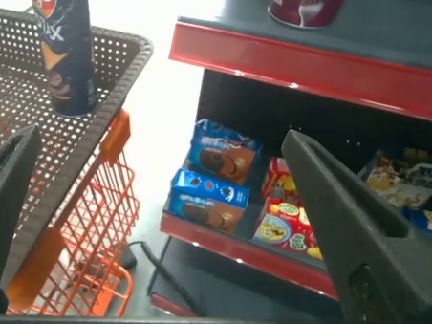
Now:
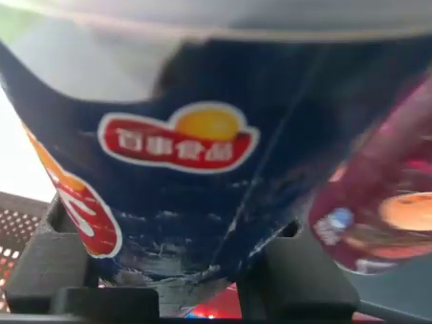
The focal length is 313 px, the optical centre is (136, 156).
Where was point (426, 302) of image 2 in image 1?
[346, 39]
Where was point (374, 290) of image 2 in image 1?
[311, 34]
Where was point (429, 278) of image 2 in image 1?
[352, 32]
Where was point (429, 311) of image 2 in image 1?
[346, 42]
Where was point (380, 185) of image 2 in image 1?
out of view
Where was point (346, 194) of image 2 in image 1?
out of view
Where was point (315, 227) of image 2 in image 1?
out of view
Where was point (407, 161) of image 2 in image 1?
out of view
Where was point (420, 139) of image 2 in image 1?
out of view
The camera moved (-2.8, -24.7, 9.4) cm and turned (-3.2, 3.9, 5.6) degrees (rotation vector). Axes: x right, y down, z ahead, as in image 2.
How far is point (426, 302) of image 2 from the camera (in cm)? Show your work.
Match in image 1: (346, 39)
Lens distortion: too large to triangulate
Depth by eye ≈ 21.0 cm
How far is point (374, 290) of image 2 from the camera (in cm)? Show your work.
Match in image 1: (311, 34)
Lens distortion: small
Corrected for the turn = (311, 34) rotated by (3.2, -3.9, -5.6) degrees = (275, 2)
Shift in y = 2 − 290 = -288 px
Pixels from centre = 2 − 156 = -154 px
Depth = (focal length × move down − pixels from centre × move ahead) ÷ shift = (313 × (-24.7) − (-154) × 9.4) ÷ (-288) = (-7731.1 − (-1447.6)) ÷ (-288) = -6283.5 ÷ (-288) = 21.8 cm
